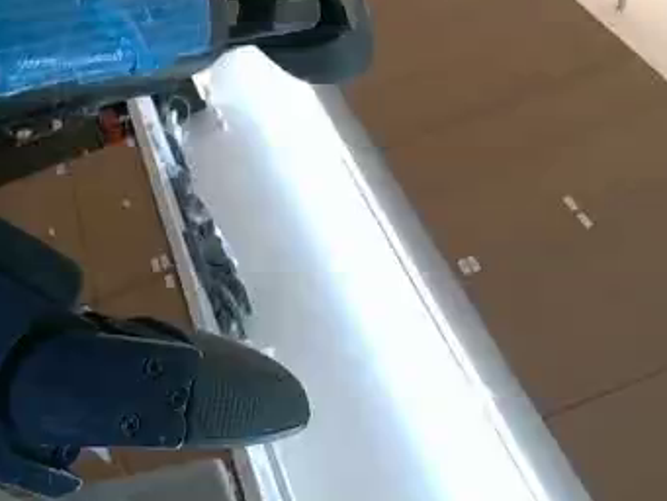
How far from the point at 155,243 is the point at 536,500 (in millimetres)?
1307

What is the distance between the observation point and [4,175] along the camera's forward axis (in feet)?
8.861

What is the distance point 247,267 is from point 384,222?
497 millimetres

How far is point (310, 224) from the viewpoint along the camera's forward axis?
2687mm

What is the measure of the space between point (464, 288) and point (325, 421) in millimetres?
564

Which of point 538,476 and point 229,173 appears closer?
point 538,476

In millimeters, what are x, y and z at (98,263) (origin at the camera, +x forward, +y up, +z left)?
(2389, -42, 752)

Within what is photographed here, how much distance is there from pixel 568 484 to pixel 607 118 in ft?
3.634

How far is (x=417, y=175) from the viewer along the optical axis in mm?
2402

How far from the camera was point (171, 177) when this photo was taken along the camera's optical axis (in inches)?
108.68

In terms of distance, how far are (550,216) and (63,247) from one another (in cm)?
150.3

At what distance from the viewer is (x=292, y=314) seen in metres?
2.503

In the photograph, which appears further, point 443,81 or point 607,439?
point 443,81

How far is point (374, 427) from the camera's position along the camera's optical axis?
88.89 inches

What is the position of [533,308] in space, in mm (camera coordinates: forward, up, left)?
(2088, -147, -508)

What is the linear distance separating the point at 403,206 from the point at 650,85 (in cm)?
83.5

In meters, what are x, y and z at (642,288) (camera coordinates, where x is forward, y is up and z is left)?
(2.064, -0.094, -0.771)

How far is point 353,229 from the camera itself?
8.692 feet

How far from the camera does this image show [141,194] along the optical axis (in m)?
2.547

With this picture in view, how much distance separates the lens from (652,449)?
184.0cm

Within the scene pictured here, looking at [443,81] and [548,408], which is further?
[443,81]
